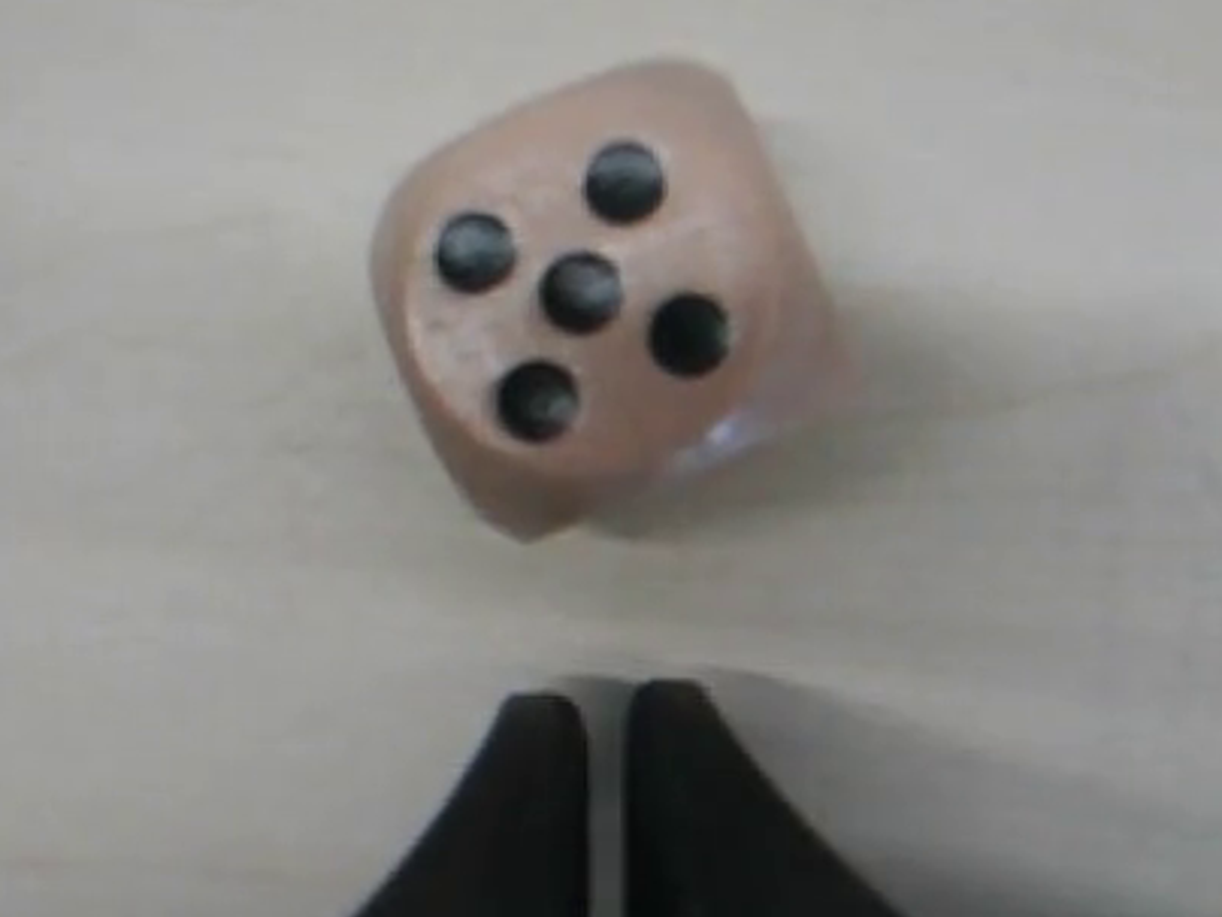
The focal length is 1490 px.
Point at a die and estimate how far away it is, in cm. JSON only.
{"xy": [597, 285], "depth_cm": 10.3}
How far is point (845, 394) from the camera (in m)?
0.128
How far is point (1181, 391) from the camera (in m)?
0.123
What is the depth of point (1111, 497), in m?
0.124
